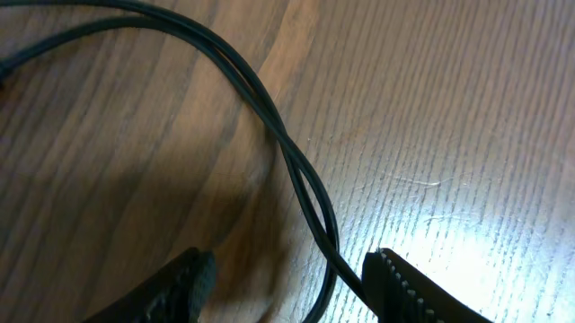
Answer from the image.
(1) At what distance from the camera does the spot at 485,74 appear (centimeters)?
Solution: approx. 15.2 centimeters
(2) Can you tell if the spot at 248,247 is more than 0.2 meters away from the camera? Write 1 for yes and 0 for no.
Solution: 0
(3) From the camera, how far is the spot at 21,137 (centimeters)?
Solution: approx. 12.1 centimeters
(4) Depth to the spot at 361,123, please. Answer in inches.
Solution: approx. 5.5 inches
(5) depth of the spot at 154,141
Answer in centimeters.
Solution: approx. 12.7 centimeters
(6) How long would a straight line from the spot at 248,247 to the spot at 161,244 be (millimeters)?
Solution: approx. 37 millimeters
